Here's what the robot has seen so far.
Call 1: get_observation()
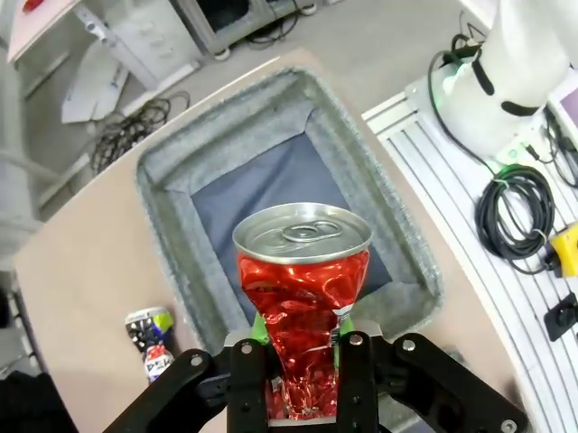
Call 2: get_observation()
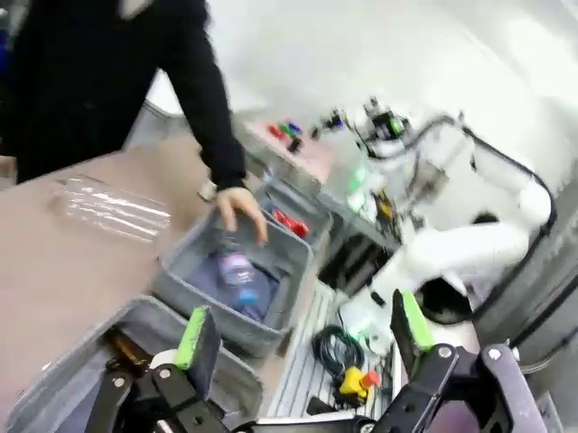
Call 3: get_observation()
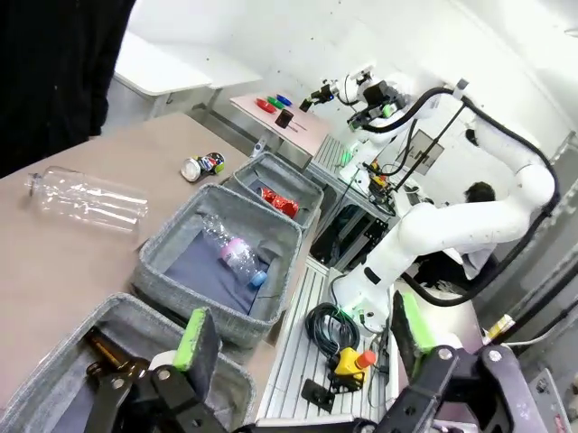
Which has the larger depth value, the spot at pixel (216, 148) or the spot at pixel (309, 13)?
The spot at pixel (309, 13) is deeper.
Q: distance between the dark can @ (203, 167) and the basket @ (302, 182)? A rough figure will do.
Straight line: 33 cm.
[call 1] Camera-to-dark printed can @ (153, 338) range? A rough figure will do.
It's roughly 33 cm from the lens.
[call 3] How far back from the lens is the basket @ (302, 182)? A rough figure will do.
The camera is 100 cm from the basket @ (302, 182).
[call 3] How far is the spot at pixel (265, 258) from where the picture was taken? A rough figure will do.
The depth is 70 cm.
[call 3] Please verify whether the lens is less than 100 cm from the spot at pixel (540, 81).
no
